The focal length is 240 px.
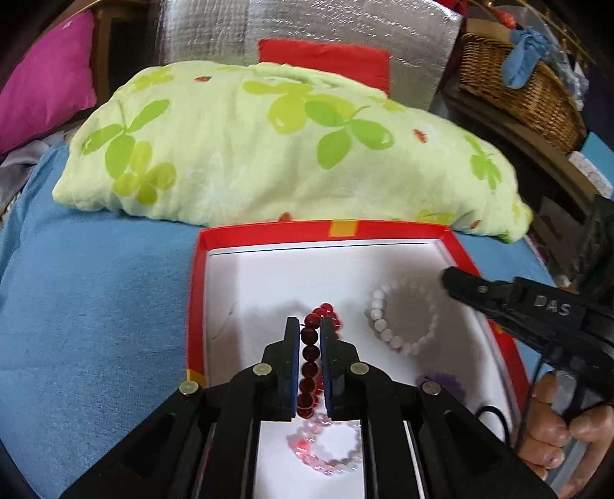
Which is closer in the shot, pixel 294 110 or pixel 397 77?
pixel 294 110

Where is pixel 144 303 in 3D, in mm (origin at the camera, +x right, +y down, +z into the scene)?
(-131, 32, 156)

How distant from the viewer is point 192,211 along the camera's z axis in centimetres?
19.5

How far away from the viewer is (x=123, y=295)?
15.5 cm

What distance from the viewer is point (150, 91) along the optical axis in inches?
6.51

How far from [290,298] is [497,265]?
32.0cm

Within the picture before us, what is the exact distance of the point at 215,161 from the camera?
17.2cm

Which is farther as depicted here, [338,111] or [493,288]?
[338,111]

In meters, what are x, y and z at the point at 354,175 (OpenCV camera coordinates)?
(0.046, -0.084, 0.212)

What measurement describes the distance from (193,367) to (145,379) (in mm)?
50

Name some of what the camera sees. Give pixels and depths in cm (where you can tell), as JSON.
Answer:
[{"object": "wicker basket", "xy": [489, 65]}, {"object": "pink bracelet", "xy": [326, 449]}, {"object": "white bead bracelet", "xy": [388, 330]}, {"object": "red-rimmed white tray", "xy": [269, 232], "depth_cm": 19.6}, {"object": "magenta cushion", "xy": [42, 77]}, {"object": "dark red bead bracelet", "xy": [310, 353]}]

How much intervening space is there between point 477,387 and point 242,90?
13.85 inches

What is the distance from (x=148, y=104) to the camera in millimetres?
157

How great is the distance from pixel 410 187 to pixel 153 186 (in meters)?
0.249

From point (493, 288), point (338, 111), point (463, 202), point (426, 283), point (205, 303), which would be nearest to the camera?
point (493, 288)

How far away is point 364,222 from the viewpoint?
0.701 ft

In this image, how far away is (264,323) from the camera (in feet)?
0.535

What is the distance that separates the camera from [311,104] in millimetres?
180
